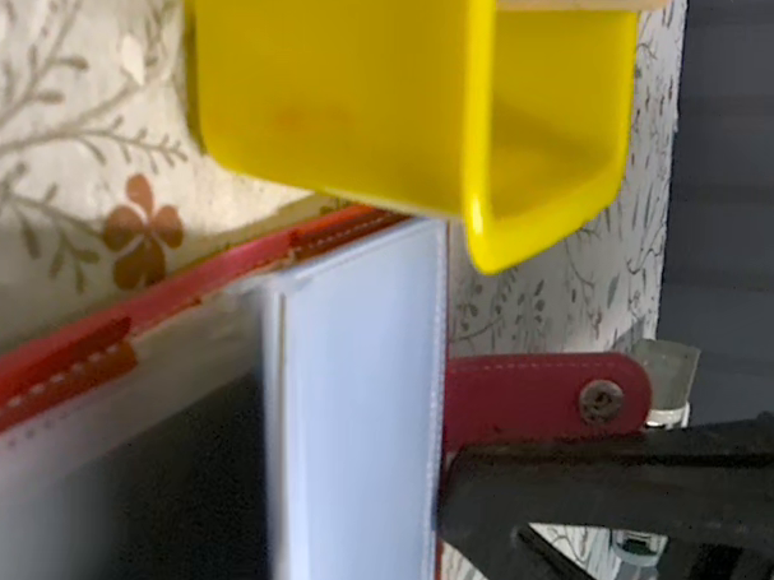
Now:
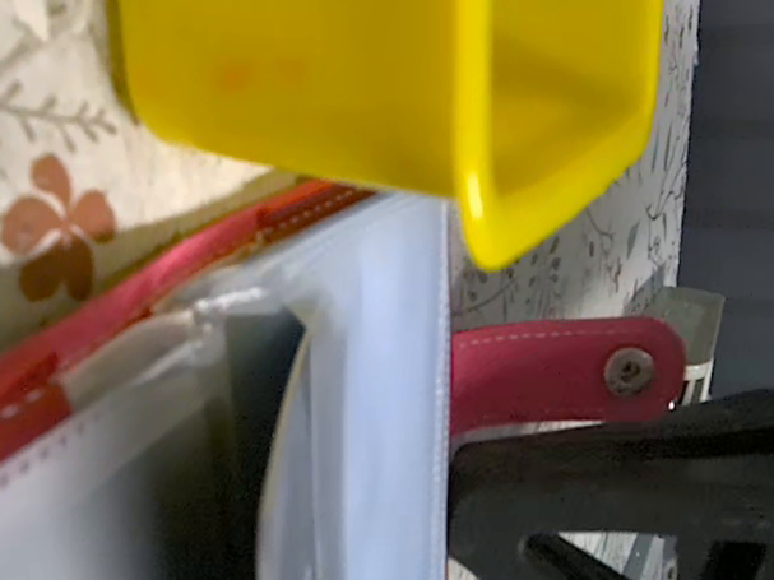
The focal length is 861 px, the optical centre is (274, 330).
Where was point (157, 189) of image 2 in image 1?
[214, 208]
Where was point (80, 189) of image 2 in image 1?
[159, 203]
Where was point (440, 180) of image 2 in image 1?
[449, 200]
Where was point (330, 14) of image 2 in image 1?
[371, 74]
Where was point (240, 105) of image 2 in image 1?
[291, 139]
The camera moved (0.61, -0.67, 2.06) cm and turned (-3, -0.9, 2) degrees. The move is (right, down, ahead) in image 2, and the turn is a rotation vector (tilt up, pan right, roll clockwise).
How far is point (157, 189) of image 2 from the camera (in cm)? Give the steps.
In image 1: (214, 208)
Lens distortion: small, but non-square pixels can throw off triangulation
Estimated depth ≈ 9.7 cm
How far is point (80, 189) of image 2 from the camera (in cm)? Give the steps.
In image 1: (159, 203)
Lens distortion: small, but non-square pixels can throw off triangulation
Estimated depth ≈ 8.7 cm
